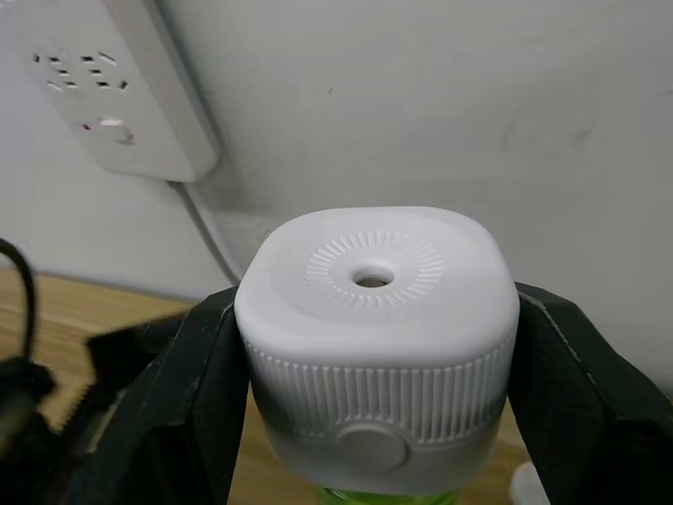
### I need to know which is nearer the camera, the spot at <471, 277> or the spot at <330, 133>.
the spot at <471, 277>

### Is the spot at <379, 186> further away from the camera than the spot at <383, 359>?
yep

### I need to know if the small white rounded plastic heater @ <376, 342> is closer than 20 centimetres to the camera.
yep

